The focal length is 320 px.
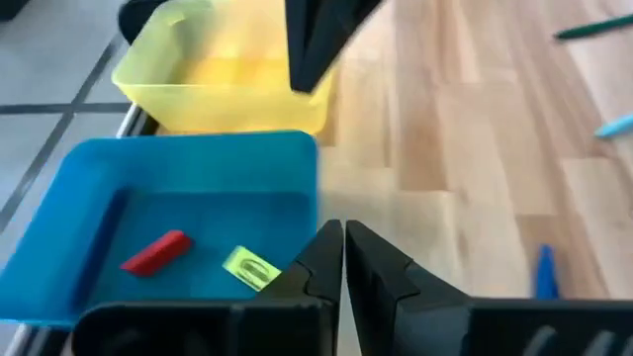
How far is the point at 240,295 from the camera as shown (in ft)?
0.74

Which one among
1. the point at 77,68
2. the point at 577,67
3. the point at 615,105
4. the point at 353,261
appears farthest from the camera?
the point at 77,68

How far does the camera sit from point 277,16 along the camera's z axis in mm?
322

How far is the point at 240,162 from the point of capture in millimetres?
243

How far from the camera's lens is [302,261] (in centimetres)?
7.3

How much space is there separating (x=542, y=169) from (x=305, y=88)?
203mm

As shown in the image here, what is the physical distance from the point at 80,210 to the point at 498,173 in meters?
0.32

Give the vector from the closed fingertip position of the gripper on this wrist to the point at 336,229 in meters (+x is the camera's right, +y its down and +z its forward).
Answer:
(-0.005, -0.005, -0.015)

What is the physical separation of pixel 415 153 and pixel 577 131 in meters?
0.13

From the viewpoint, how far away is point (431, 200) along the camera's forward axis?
0.25 meters

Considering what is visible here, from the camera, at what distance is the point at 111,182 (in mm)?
263

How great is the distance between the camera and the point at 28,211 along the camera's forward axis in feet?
4.53

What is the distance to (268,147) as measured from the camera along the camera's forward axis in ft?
0.74

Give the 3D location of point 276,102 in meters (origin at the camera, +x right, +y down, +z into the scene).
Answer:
(-0.034, -0.062, 0.254)

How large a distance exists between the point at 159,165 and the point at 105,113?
174.0 cm

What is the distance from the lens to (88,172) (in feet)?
0.80

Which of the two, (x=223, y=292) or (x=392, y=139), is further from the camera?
(x=392, y=139)

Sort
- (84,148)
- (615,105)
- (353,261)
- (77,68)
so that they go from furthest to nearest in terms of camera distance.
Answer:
(77,68), (615,105), (84,148), (353,261)

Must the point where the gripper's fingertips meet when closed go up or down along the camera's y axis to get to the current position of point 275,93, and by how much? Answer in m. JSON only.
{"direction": "up", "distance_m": 0.086}

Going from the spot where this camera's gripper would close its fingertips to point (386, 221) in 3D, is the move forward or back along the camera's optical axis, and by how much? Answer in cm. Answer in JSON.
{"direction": "forward", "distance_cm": 13.6}

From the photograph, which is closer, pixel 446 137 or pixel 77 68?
pixel 446 137

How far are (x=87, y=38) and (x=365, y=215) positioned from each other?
8.364ft

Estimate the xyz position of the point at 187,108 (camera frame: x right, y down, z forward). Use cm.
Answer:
(-11.3, -6.3, 27.5)

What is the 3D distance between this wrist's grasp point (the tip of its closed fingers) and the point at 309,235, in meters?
0.14

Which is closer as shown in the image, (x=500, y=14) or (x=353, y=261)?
(x=353, y=261)

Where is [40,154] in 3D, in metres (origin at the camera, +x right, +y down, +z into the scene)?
(-1.365, -0.127, 1.552)

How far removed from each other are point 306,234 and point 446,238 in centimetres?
10.3
